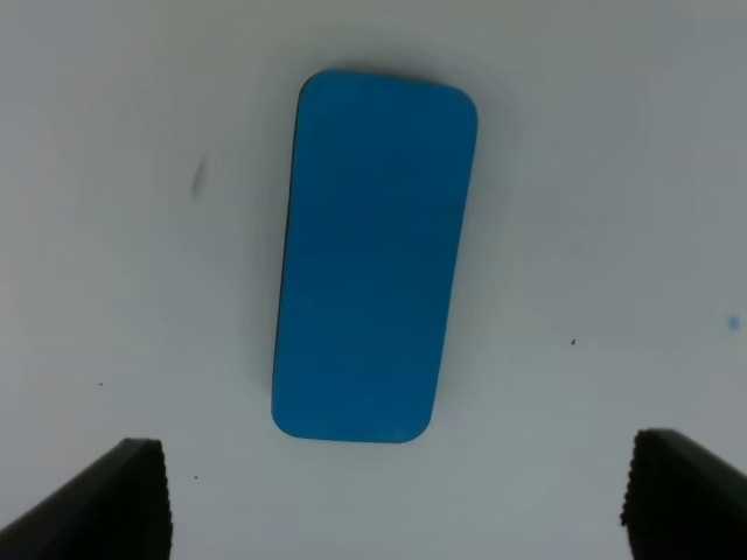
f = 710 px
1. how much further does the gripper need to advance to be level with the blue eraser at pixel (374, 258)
8.2 cm
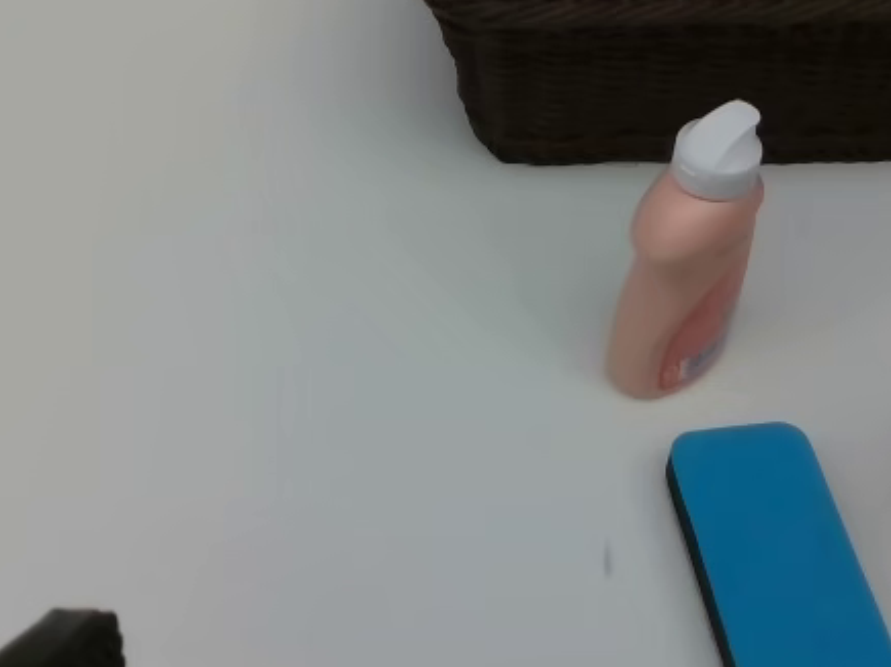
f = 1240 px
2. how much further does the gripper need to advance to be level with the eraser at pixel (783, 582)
24.7 cm
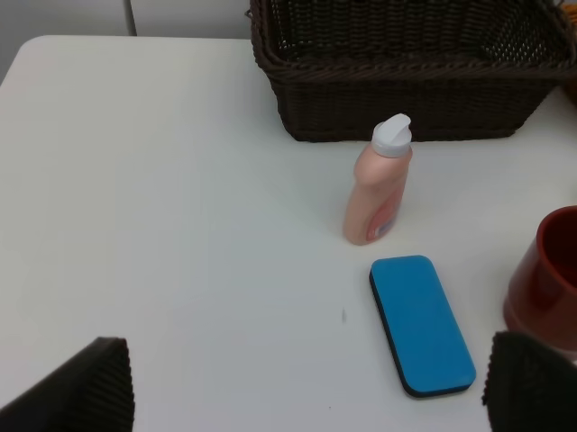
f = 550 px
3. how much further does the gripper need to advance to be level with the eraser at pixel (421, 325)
24.7 cm
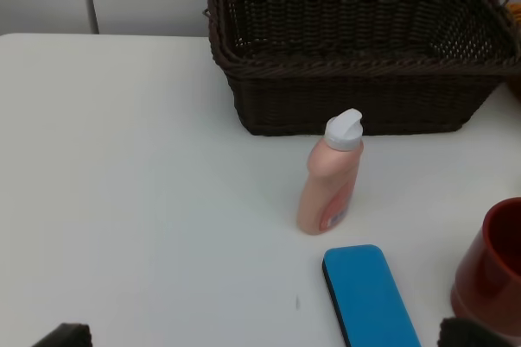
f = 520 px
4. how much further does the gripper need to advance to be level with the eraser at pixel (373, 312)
24.8 cm
